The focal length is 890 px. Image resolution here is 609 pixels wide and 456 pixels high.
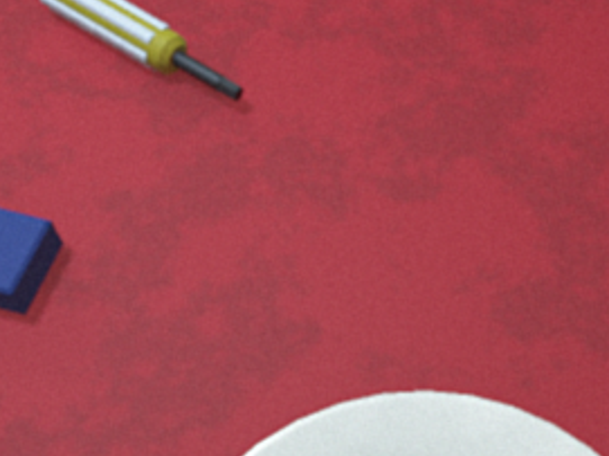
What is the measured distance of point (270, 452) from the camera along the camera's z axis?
1.046 ft

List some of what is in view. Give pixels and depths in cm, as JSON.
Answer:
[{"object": "screwdriver", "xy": [126, 28], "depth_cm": 43.9}]

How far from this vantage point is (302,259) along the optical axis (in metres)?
0.389

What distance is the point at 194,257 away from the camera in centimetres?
39.2

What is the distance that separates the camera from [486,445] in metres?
0.320

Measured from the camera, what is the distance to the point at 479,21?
464mm

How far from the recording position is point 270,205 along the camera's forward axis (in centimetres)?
40.5
